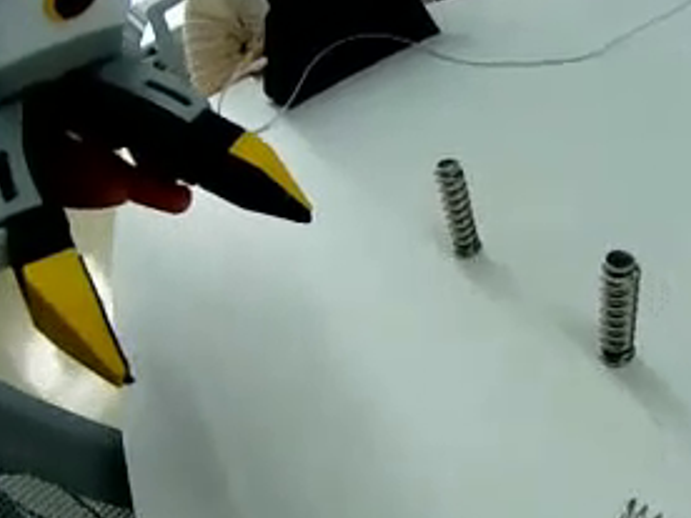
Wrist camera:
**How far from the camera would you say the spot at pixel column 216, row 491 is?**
23.4cm

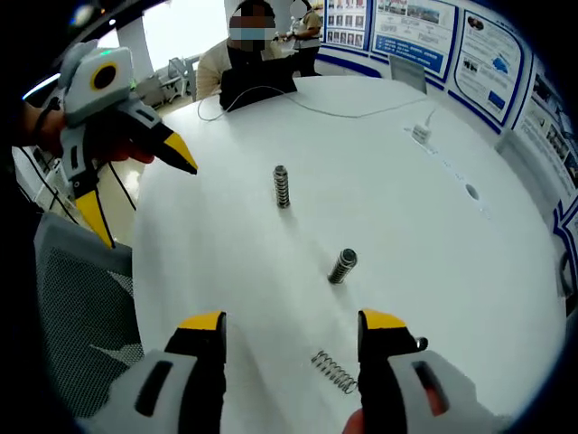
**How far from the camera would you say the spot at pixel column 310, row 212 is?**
23.1cm

